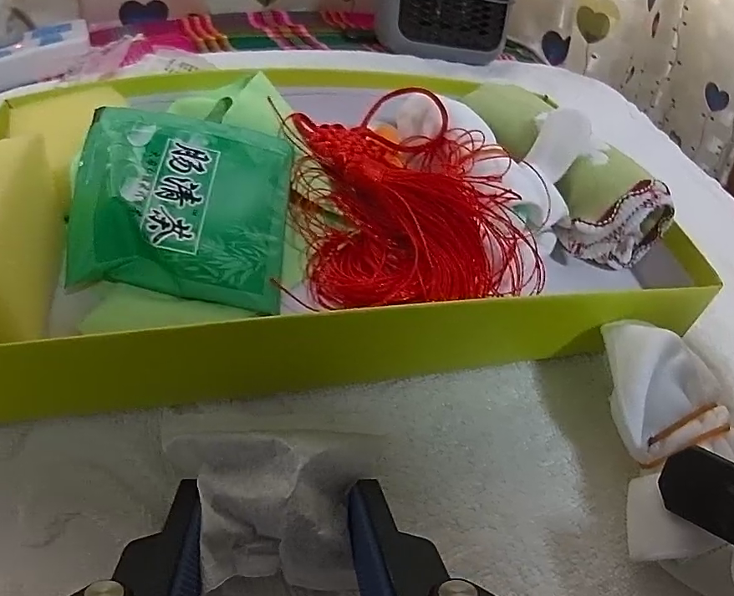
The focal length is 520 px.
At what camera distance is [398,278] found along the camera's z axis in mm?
161

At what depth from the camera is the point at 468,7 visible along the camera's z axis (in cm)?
37.3

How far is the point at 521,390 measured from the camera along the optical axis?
160 mm

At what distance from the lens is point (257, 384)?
13.2 centimetres

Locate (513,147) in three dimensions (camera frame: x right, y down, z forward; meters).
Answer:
(0.065, -0.065, 0.210)

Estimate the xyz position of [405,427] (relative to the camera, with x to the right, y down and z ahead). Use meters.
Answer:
(0.011, 0.036, 0.143)

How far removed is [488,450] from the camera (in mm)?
143

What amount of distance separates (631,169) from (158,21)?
0.426 metres

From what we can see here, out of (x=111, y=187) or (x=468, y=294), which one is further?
(x=468, y=294)

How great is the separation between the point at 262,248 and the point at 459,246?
63 millimetres

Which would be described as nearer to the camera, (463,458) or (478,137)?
(463,458)

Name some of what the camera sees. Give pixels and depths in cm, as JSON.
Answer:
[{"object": "red tassel", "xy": [404, 230], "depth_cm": 17.0}, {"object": "green box", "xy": [245, 364], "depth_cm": 12.3}, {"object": "green packet", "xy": [178, 213], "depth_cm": 14.8}, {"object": "crumpled tissue", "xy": [270, 522], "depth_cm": 10.0}]

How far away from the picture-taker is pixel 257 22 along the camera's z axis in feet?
1.407

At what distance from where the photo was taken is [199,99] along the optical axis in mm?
203

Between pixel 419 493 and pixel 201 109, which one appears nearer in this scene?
pixel 419 493

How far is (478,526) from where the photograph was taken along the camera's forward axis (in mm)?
126

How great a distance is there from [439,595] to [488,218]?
12.6 centimetres

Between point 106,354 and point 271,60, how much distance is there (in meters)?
0.293
